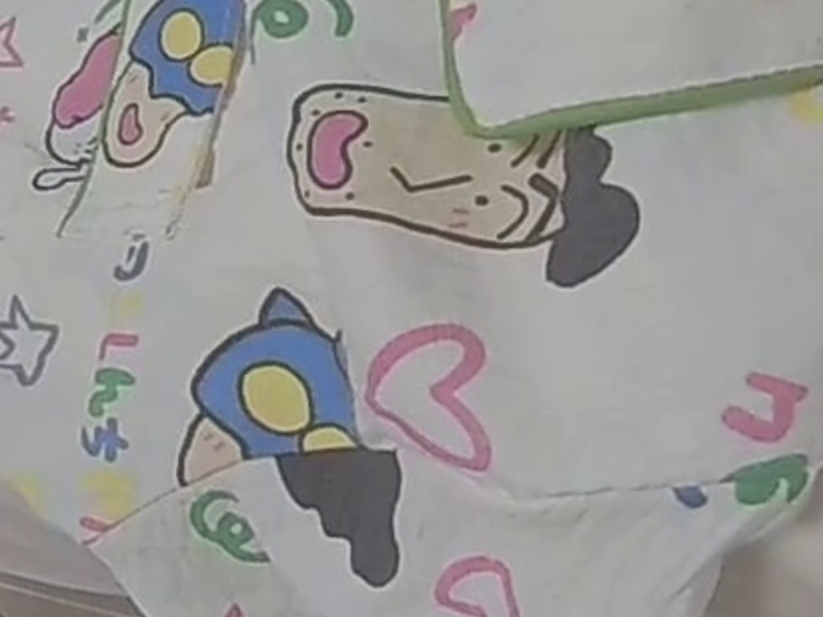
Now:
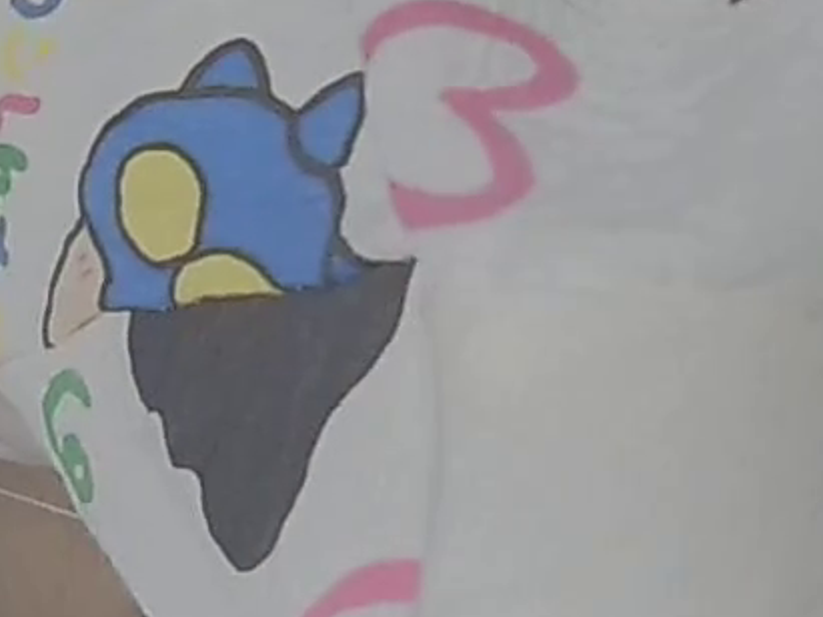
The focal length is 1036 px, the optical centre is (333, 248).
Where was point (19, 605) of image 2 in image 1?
out of view
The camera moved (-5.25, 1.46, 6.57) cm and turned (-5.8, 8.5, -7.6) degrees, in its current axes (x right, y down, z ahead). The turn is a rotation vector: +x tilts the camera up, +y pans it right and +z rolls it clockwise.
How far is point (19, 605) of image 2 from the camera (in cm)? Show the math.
Same point in image 1: out of view, so can't triangulate
Estimated depth ≈ 65.5 cm
